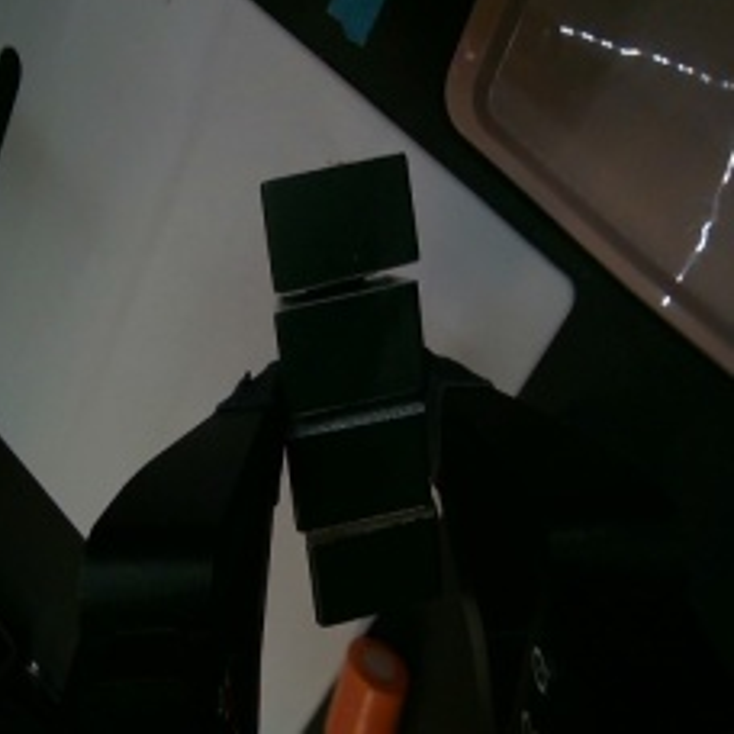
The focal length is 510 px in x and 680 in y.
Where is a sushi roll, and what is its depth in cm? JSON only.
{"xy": [339, 265], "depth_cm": 12.0}
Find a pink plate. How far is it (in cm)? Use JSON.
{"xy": [629, 111], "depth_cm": 22.2}
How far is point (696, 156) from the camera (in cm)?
21.4
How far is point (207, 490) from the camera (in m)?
0.082
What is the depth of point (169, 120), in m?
0.302
